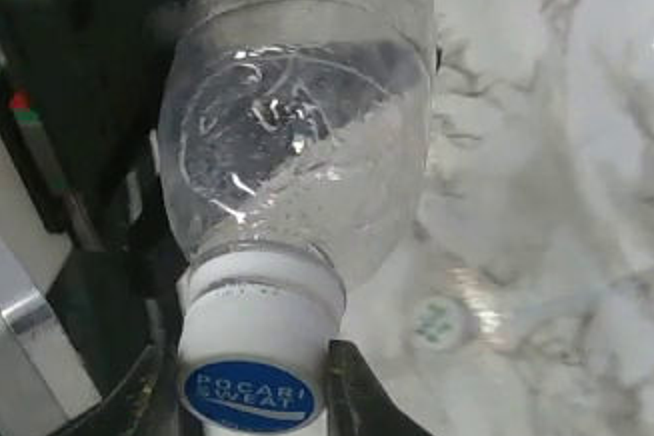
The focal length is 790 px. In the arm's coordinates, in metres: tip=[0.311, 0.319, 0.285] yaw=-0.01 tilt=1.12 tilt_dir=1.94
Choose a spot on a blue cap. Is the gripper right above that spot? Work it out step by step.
Blue cap: pixel (255, 395)
Going straight down, the gripper lands at: (629, 349)
Gap right in the picture: about 0.005 m, after correcting for the viewing angle (in raw pixels, the point is left of the landing spot)
Gap up in the picture: about -0.006 m
Picture right, in the arm's axes = (cos(yaw), sin(yaw)) = (cos(-0.01), sin(-0.01)) = (1.000, -0.010)
Picture up, in the arm's axes = (-sin(yaw), cos(yaw)) = (0.010, 1.000)
Move = gap right * picture right + gap up * picture up = 0.005 * (1.000, -0.010) + (-0.006) * (0.010, 1.000) = (0.005, -0.006) m
New position = tip + move = (0.311, 0.319) + (0.005, -0.006) = (0.316, 0.313) m
Distance to move = sqrt(0.005^2 + (-0.006)^2) = 0.008 m
Lined up (within 0.02 m)? 0.008 < 0.02, so yes
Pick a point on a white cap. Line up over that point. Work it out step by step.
White cap: pixel (447, 319)
Going straight down, the gripper lands at: (629, 349)
Gap right in the picture: about -0.090 m
Gap up in the picture: about 0.016 m
Picture right, in the arm's axes = (cos(yaw), sin(yaw)) = (cos(-0.01), sin(-0.01)) = (1.000, -0.010)
Picture up, in the arm's axes = (-sin(yaw), cos(yaw)) = (0.010, 1.000)
Move = gap right * picture right + gap up * picture up = -0.090 * (1.000, -0.010) + 0.016 * (0.010, 1.000) = (-0.090, 0.017) m
New position = tip + move = (0.311, 0.319) + (-0.090, 0.017) = (0.221, 0.336) m
Distance to move = sqrt((-0.090)^2 + 0.017^2) = 0.092 m
Already lined up (within 0.02 m)? 0.092 >= 0.02, so no
